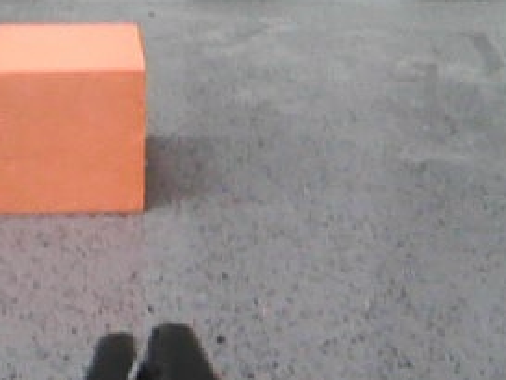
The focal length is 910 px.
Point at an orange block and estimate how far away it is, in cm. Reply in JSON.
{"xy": [60, 86], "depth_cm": 33.4}
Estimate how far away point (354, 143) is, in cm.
42.6
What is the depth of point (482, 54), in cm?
55.4
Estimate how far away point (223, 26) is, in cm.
60.1
